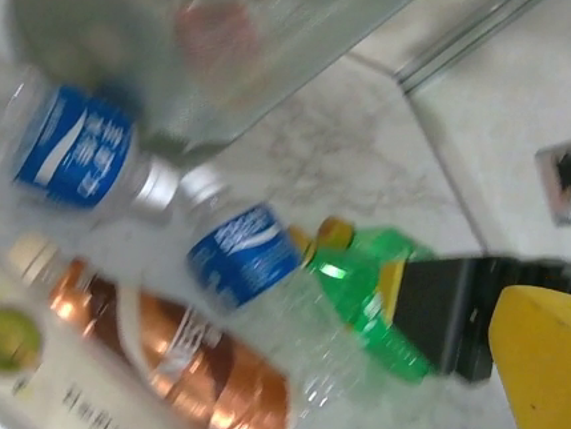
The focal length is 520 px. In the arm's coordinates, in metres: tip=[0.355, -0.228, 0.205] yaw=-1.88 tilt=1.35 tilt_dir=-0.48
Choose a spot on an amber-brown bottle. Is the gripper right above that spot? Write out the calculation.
Amber-brown bottle: at (200, 364)
Spot straight below the gripper: below the picture
Gap right in the picture ≈ 0.085 m
Gap up in the picture ≈ 0.053 m
Picture right, in the arm's axes = (cos(yaw), sin(yaw)) = (cos(-1.88), sin(-1.88)) = (-0.304, -0.953)
Picture up, in the arm's axes = (-sin(yaw), cos(yaw)) = (0.953, -0.304)
Move = gap right · picture right + gap up · picture up = 0.085 · (-0.304, -0.953) + 0.053 · (0.953, -0.304) = (0.025, -0.097) m
Goal = tip + move = (0.355, -0.228) + (0.025, -0.097) = (0.380, -0.325) m
Length of the move = √(0.025² + (-0.097)²) = 0.100 m
Lined up (within 0.02 m)? 0.100 ≥ 0.02, so no
